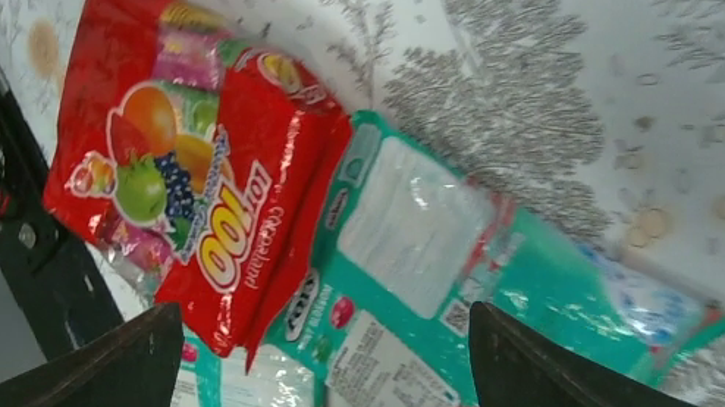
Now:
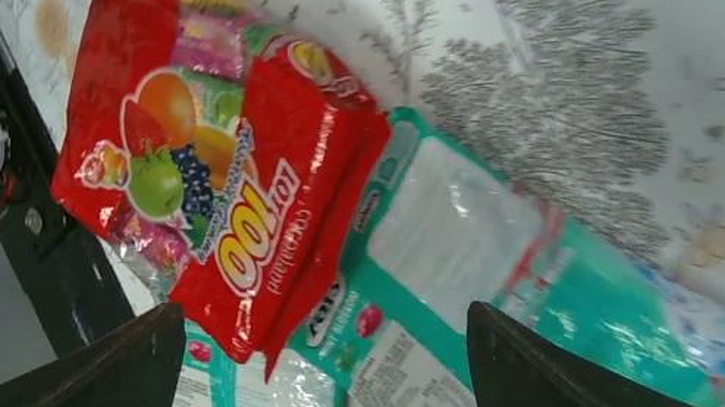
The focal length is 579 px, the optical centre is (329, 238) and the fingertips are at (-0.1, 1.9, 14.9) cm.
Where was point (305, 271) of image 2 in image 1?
[281, 266]
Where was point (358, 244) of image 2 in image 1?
[330, 240]
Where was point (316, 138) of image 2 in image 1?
[284, 140]
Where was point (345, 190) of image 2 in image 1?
[314, 188]
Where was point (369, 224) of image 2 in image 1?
[339, 221]
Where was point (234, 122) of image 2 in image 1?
[211, 129]
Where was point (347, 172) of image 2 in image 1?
[315, 171]
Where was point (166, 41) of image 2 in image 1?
[148, 58]
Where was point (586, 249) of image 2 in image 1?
[536, 235]
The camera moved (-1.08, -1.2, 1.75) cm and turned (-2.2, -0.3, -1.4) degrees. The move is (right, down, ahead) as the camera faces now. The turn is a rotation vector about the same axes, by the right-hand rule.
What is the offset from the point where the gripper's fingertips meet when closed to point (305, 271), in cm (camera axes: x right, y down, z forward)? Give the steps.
In image 1: (281, 266)
Lens distortion: small
Corrected for the turn = (281, 266) rotated by (2.2, 0.3, 1.4) degrees = (284, 243)
Disparity in y = 243 − 271 = -28 px
Pixels from centre = 243 − 238 = 5 px
Depth = (focal length × move down − pixels from centre × move ahead) ÷ disparity = (579 × (-1.2) − 5 × 1.75) ÷ (-28) = (-694.8 − 8.75) ÷ (-28) = -703.55 ÷ (-28) = 25.1 cm
Right of the camera = (x − centre x) × depth ÷ focal length = (305 − 329) × 25.1 ÷ 579 = -1.0 cm
Down from the camera = (y − centre y) × depth ÷ focal length = (271 − 238) × 25.1 ÷ 579 = 1.4 cm
Offset = (right, down, depth) − fingertips = (-1.0, 1.4, 25.1) − (-0.1, 1.9, 14.9) = (-0.9, -0.5, 10.2) cm
Would the fingertips close on that exact spot? no
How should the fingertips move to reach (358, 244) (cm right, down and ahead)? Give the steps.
In image 1: (330, 240)
Lens distortion: small
Corrected for the turn = (330, 240) rotated by (2.2, 0.3, 1.4) degrees = (333, 218)
Disparity in y = 218 − 244 = -26 px
Pixels from centre = 218 − 238 = -20 px
Depth = (focal length × move down − pixels from centre × move ahead) ÷ disparity = (579 × (-1.2) − (-20) × 1.75) ÷ (-26) = (-694.8 − (-35)) ÷ (-26) = -659.8 ÷ (-26) = 25.4 cm
Right of the camera = (x − centre x) × depth ÷ focal length = (358 − 329) × 25.4 ÷ 579 = 1.3 cm
Down from the camera = (y − centre y) × depth ÷ focal length = (244 − 238) × 25.4 ÷ 579 = 0.3 cm
Offset = (right, down, depth) − fingertips = (1.3, 0.3, 25.4) − (-0.1, 1.9, 14.9) = (1.4, -1.6, 10.5) cm
Would the fingertips close on that exact spot? no
